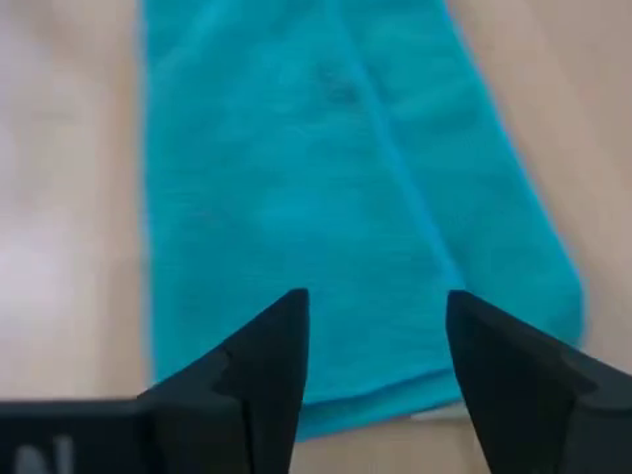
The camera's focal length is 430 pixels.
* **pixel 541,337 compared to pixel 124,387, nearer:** pixel 541,337
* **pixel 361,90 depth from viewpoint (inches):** 8.2
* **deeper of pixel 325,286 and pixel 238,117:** pixel 238,117
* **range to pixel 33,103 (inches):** 11.3
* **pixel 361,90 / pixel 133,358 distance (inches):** 6.4
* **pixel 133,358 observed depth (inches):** 7.6
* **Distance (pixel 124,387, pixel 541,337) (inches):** 6.8
